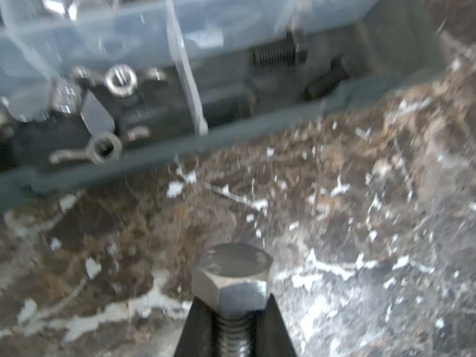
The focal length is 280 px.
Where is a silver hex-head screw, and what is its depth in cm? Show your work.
Pixel: (214, 285)
Edge pixels: (192, 276), (268, 283)
Span in pixels = sqrt((268 - 192)**2 + (283 - 276)**2) = 76 px
Real span ~ 2.1 cm
Distance from the camera = focal length * real span / span in pixels = 280 * 2.1 / 76 = 7.7 cm
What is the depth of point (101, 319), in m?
0.16
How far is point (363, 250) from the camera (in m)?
0.18
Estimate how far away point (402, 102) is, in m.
0.21
